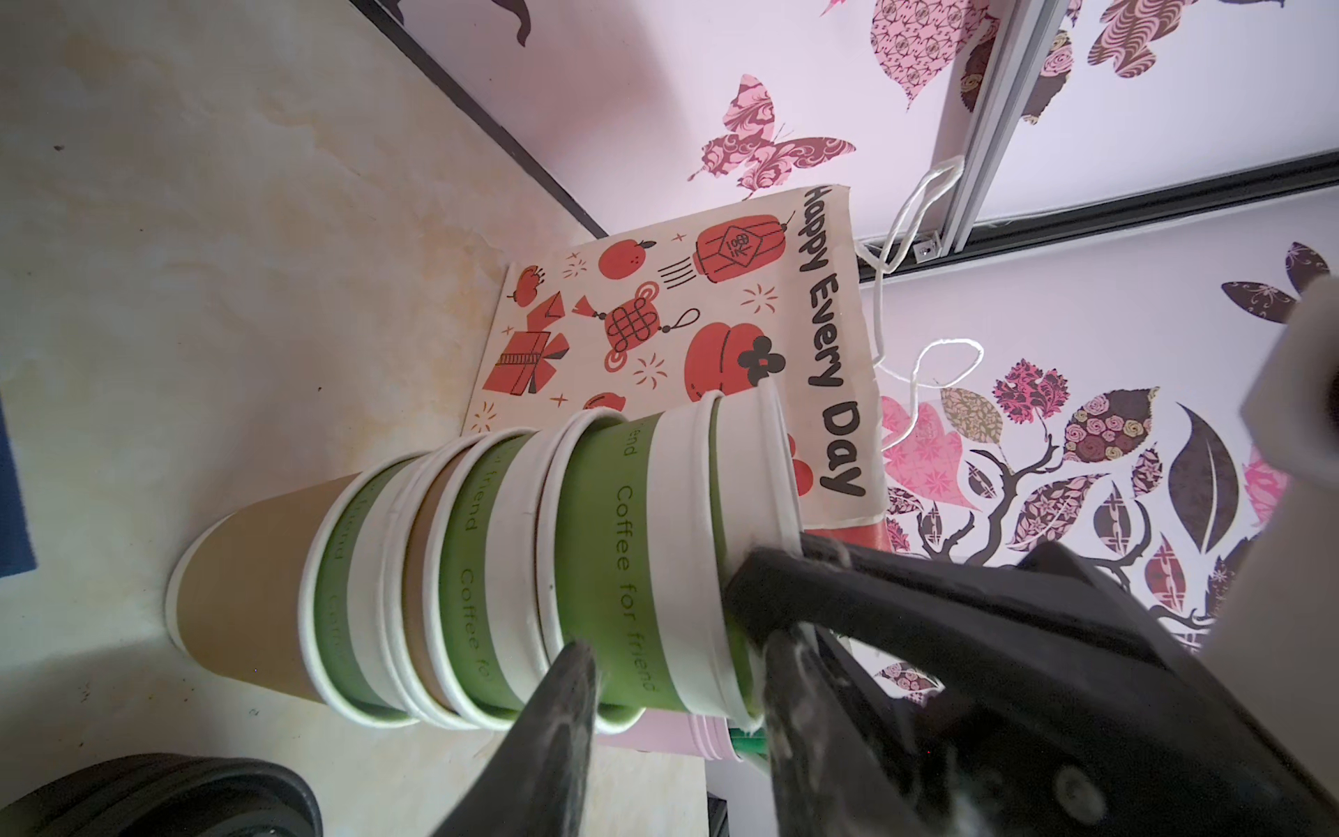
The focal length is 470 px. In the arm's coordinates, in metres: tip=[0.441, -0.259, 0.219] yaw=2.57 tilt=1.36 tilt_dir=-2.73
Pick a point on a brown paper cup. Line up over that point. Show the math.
Brown paper cup: at (246, 586)
Where the gripper would land: (100, 673)
Error right in the picture ≈ 0.002 m
Error up in the picture ≈ 0.023 m
Picture right, in the arm's axes = (cos(yaw), sin(yaw)) = (cos(2.57), sin(2.57)) = (-0.841, 0.541)
Picture up, in the arm's axes = (-sin(yaw), cos(yaw)) = (-0.541, -0.841)
Move = error right × picture right + error up × picture up = 0.002 × (-0.841, 0.541) + 0.023 × (-0.541, -0.841) = (-0.014, -0.018) m
Goal = tip + move = (0.441, -0.259) + (-0.014, -0.018) = (0.427, -0.277) m
Distance to move = √((-0.014)² + (-0.018)²) = 0.023 m
Lined up before moving (within 0.02 m)? 0.023 ≥ 0.02, so no
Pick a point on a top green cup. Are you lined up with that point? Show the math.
Top green cup: at (653, 552)
Where the gripper would land: (100, 673)
Error right in the picture ≈ 0.001 m
Error up in the picture ≈ 0.022 m
Picture right, in the arm's axes = (cos(yaw), sin(yaw)) = (cos(2.57), sin(2.57)) = (-0.841, 0.541)
Picture up, in the arm's axes = (-sin(yaw), cos(yaw)) = (-0.541, -0.841)
Move = error right × picture right + error up × picture up = 0.001 × (-0.841, 0.541) + 0.022 × (-0.541, -0.841) = (-0.013, -0.018) m
Goal = tip + move = (0.441, -0.259) + (-0.013, -0.018) = (0.428, -0.277) m
Distance to move = √((-0.013)² + (-0.018)²) = 0.022 m
Lined up (within 0.02 m)? 0.022 ≥ 0.02, so no
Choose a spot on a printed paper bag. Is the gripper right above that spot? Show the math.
Printed paper bag: at (689, 326)
Where the gripper would land: (100, 673)
Error right in the picture ≈ 0.121 m
Error up in the picture ≈ 0.171 m
Picture right, in the arm's axes = (cos(yaw), sin(yaw)) = (cos(2.57), sin(2.57)) = (-0.841, 0.541)
Picture up, in the arm's axes = (-sin(yaw), cos(yaw)) = (-0.541, -0.841)
Move = error right × picture right + error up × picture up = 0.121 × (-0.841, 0.541) + 0.171 × (-0.541, -0.841) = (-0.194, -0.078) m
Goal = tip + move = (0.441, -0.259) + (-0.194, -0.078) = (0.247, -0.337) m
Distance to move = √((-0.194)² + (-0.078)²) = 0.209 m
Lined up (within 0.02 m)? 0.209 ≥ 0.02, so no
